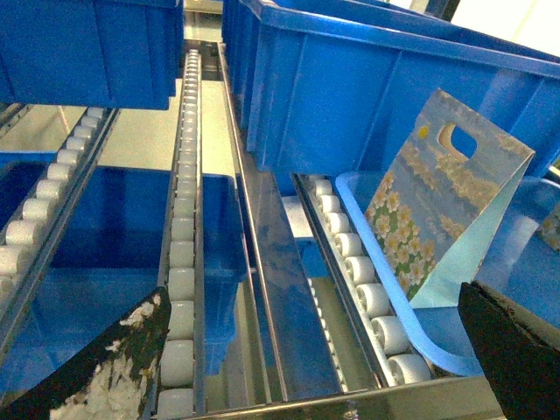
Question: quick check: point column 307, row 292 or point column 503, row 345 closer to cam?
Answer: Point column 503, row 345 is closer.

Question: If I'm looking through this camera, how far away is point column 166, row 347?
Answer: Depth: 252 mm.

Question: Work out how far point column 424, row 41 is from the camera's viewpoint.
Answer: I'd say 333 mm.

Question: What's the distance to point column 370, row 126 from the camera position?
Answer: Close to 389 mm.

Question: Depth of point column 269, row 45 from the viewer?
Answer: It's 325 mm away.

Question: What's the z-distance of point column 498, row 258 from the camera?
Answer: About 379 mm.

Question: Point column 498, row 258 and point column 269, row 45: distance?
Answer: Looks like 325 mm.

